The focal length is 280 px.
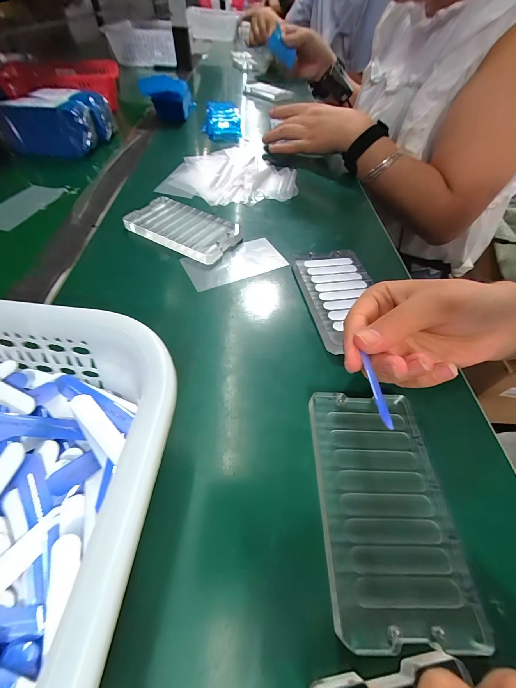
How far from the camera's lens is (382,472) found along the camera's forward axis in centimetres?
16.8

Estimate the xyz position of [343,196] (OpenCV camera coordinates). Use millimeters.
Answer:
(142, -244, 454)

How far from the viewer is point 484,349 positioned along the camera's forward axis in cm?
18.7

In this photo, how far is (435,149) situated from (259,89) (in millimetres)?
532

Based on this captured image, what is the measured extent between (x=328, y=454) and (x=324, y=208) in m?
0.433

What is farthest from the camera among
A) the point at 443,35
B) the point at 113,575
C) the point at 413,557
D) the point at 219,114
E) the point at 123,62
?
the point at 123,62

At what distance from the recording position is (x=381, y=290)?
19.1 cm

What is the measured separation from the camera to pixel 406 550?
5.76 inches

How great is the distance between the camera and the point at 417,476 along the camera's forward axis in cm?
16.8

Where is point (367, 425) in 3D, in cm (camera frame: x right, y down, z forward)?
(7.2, 5.3, 18.5)

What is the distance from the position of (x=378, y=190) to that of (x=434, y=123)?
0.357 feet

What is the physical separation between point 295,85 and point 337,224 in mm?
456

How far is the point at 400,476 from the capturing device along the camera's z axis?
0.168 metres

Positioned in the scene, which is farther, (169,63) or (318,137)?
(169,63)

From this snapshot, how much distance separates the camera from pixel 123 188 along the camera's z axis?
1.215 ft

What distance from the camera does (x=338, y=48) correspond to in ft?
3.280

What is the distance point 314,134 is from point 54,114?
1.298 ft

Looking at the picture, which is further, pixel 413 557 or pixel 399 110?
pixel 399 110

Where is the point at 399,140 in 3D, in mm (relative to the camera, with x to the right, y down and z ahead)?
(212, -307, 413)

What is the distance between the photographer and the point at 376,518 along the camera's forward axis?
6.06 inches

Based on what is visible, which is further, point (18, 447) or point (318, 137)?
point (318, 137)

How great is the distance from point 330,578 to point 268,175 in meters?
0.468

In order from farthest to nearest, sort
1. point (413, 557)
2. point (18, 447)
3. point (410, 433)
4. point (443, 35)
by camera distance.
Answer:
point (443, 35) > point (410, 433) > point (413, 557) > point (18, 447)
